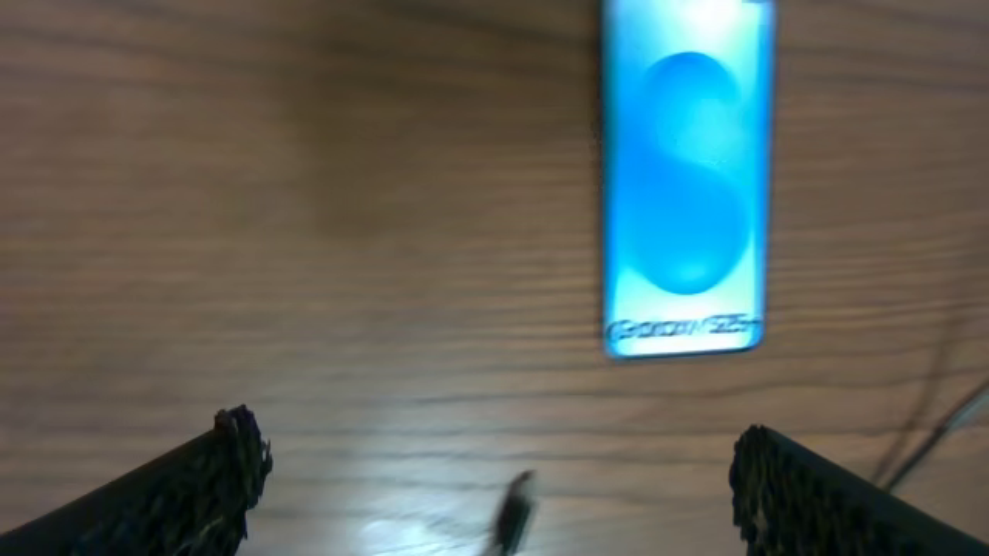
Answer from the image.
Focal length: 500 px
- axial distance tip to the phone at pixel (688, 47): 15.5 centimeters
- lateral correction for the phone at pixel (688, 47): right
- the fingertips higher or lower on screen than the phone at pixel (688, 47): lower
